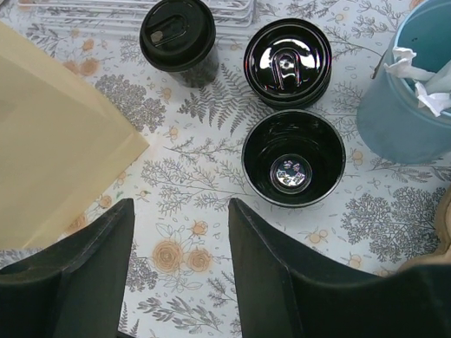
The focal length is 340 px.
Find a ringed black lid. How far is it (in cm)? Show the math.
Pixel: (178, 29)
Edge pixels: (140, 33), (215, 33)
Apparent size = 215 - 140 = 75 px
Actual size ≈ 8.3 cm
Depth = focal length · actual size / apparent size = 340 · 8.3 / 75 = 37.6 cm
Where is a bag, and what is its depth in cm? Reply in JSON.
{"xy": [18, 144], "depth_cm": 29.9}
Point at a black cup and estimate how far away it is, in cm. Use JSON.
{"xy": [293, 150], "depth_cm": 38.5}
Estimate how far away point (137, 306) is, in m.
0.435
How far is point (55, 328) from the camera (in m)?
0.061
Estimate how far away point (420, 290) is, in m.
0.034
